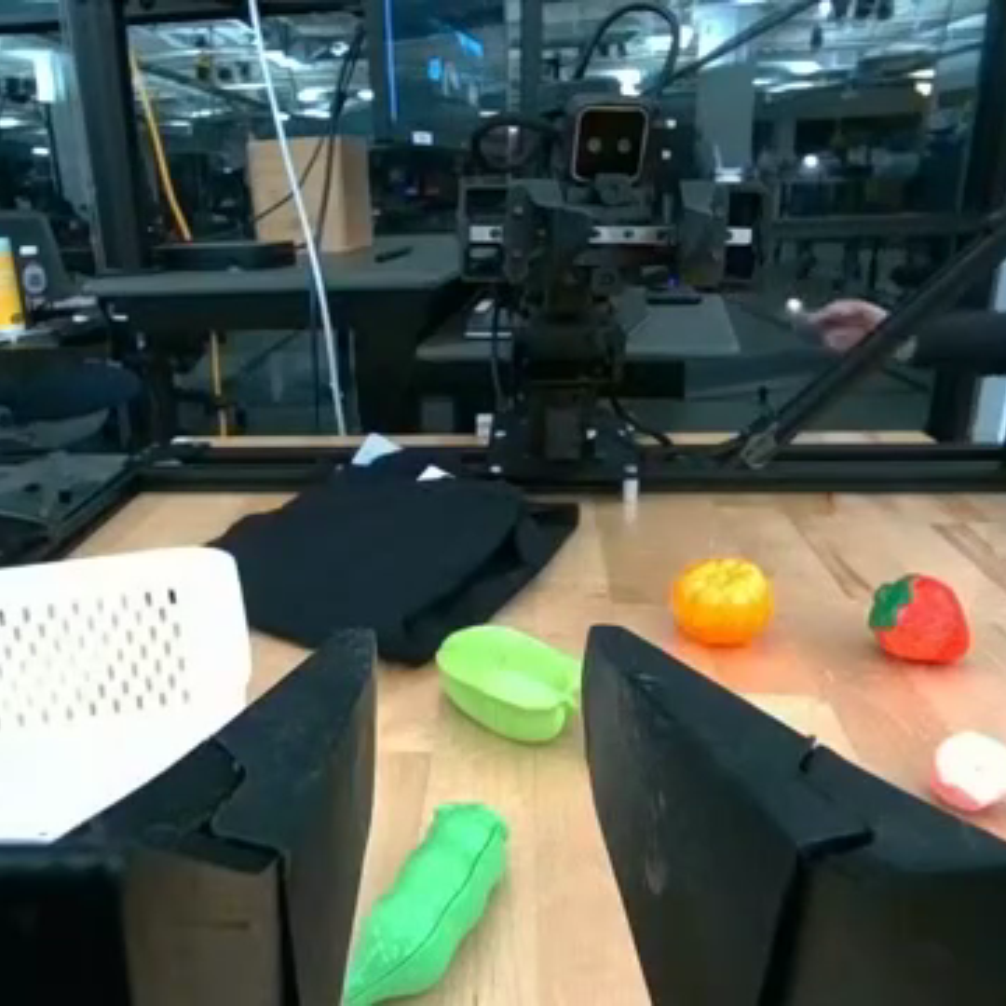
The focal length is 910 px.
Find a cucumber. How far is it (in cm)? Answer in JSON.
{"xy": [437, 895], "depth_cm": 29.2}
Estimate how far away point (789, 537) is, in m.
0.633
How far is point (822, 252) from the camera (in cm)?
349.3
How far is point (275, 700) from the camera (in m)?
0.083
